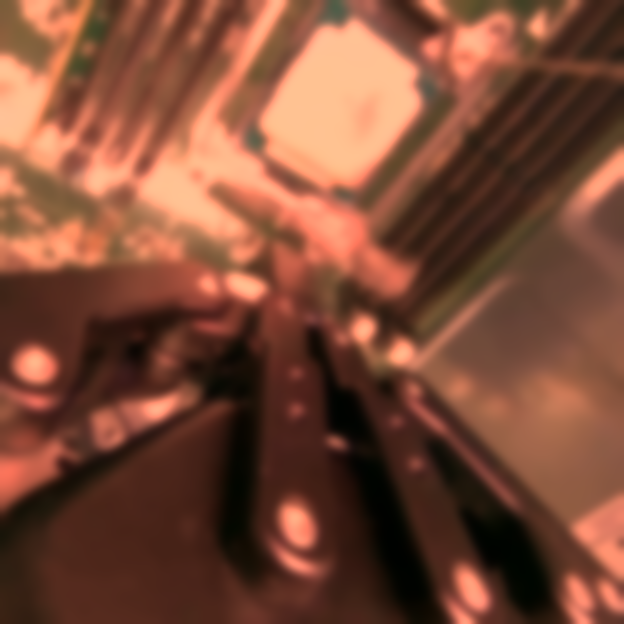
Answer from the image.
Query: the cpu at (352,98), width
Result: 4.3 cm
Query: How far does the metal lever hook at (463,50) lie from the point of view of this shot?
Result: 16.4 cm
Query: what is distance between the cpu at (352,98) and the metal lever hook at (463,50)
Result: 3.7 cm
